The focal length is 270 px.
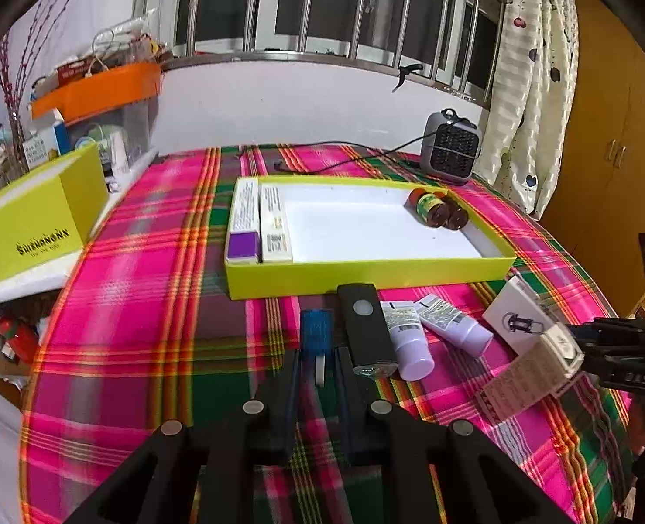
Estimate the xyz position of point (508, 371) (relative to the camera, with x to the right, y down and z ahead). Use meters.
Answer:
(0.112, 0.062, 0.121)

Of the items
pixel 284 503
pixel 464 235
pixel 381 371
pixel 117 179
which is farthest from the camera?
pixel 117 179

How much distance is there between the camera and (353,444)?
2.48 inches

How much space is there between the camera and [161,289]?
0.624 feet

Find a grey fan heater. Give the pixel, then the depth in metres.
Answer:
(451, 153), 0.445 metres

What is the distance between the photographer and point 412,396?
0.481 ft

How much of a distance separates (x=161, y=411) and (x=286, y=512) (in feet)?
0.30

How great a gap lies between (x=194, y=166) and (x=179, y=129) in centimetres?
26.7

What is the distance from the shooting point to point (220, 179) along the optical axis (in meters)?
0.36

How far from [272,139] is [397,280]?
0.59 meters

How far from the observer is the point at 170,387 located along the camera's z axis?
132 millimetres

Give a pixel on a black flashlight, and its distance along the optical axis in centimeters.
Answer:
[366, 328], 15.9 centimeters

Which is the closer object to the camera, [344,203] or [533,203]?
[344,203]

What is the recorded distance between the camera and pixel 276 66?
1.762ft

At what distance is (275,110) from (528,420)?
75.4 centimetres

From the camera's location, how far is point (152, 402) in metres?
0.12

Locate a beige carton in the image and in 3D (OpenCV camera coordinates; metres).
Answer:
(534, 367), at (0.116, 0.054, 0.103)

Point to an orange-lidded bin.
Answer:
(102, 92)

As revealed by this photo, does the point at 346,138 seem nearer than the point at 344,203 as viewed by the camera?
No

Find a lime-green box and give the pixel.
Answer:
(36, 223)

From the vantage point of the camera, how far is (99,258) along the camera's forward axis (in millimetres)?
207

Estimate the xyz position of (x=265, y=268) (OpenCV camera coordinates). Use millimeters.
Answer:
(-38, 4, 175)
